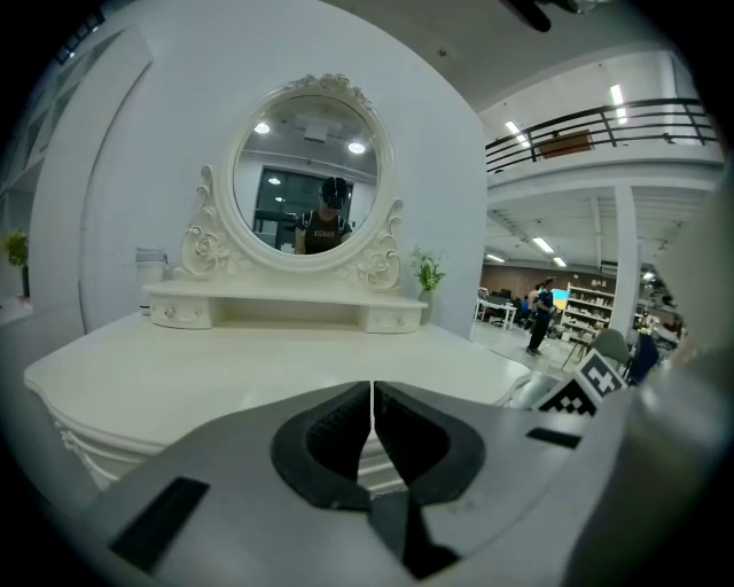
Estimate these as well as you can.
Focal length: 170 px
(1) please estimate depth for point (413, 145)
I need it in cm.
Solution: 53.8cm
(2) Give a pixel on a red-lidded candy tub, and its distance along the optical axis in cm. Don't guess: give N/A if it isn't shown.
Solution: N/A
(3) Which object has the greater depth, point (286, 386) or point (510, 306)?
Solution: point (510, 306)
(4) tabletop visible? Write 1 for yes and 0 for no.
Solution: 1
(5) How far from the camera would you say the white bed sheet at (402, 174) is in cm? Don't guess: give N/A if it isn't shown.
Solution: N/A
